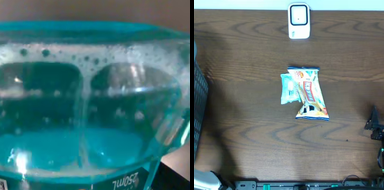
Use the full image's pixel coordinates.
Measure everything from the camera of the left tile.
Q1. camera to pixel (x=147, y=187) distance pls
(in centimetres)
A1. about 7.1 cm

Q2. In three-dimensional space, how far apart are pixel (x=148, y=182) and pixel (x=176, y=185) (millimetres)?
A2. about 9 mm

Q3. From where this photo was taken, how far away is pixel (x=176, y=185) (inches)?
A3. about 2.6 in

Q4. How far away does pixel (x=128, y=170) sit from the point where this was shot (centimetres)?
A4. about 6.1 cm

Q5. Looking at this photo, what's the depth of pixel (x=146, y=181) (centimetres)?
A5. about 6.9 cm

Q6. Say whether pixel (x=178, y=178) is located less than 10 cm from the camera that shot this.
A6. yep

